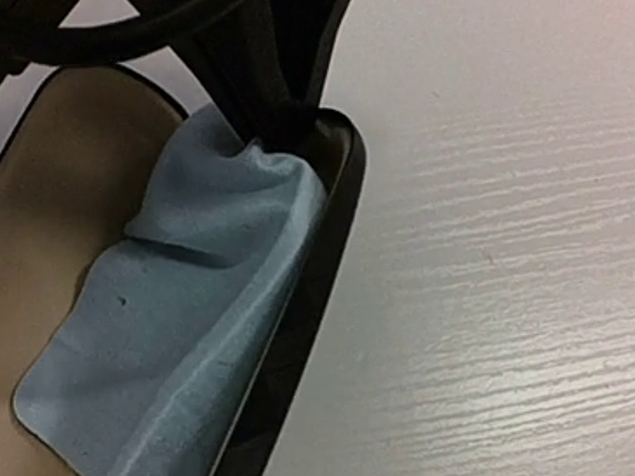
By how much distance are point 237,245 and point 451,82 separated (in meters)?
0.11

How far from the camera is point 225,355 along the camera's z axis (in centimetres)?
13.0

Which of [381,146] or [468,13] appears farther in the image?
[468,13]

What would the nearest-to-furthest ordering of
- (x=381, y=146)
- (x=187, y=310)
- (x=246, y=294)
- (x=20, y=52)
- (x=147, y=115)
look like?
1. (x=20, y=52)
2. (x=246, y=294)
3. (x=187, y=310)
4. (x=147, y=115)
5. (x=381, y=146)

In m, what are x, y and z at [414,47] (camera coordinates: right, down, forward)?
(0.038, -0.075, 0.223)

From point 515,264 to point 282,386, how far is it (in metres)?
0.09

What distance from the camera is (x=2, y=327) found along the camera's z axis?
0.499ft

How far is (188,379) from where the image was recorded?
128mm

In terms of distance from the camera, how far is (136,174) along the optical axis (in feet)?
0.60

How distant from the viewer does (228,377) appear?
0.425 ft

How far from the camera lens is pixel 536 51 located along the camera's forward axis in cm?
22.0

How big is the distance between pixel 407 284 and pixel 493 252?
3.0 cm

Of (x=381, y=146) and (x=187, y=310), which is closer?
(x=187, y=310)

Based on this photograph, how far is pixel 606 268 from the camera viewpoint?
0.18 m

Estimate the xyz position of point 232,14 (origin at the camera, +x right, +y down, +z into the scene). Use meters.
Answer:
(-0.018, -0.048, 0.120)

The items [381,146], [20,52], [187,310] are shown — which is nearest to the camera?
[20,52]

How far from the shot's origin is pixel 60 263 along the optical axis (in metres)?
0.17

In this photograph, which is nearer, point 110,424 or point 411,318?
point 110,424

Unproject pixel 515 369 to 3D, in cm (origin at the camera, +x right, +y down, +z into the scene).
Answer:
(6.0, 3.8, 16.9)

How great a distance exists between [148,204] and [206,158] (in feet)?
0.08

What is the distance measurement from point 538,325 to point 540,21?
5.18 inches

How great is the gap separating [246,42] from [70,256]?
90 millimetres

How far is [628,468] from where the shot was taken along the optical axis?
0.15 meters
